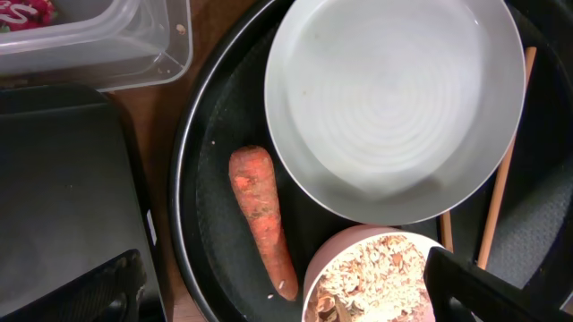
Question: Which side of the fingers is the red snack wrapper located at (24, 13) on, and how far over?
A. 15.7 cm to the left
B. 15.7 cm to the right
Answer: A

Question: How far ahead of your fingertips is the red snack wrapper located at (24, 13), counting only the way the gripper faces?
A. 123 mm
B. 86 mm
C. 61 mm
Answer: A

